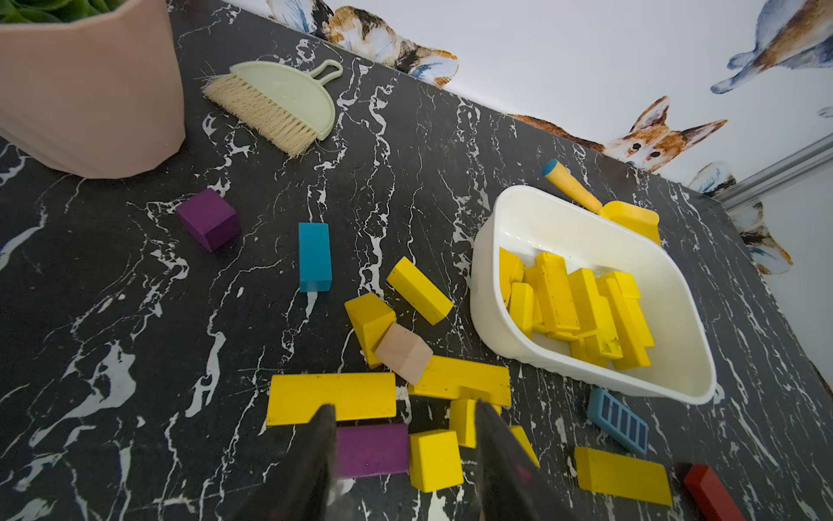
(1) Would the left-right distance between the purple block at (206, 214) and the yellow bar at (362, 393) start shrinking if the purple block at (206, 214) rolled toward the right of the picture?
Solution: Yes
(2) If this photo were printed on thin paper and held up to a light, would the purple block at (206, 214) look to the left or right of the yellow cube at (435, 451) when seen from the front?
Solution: Left
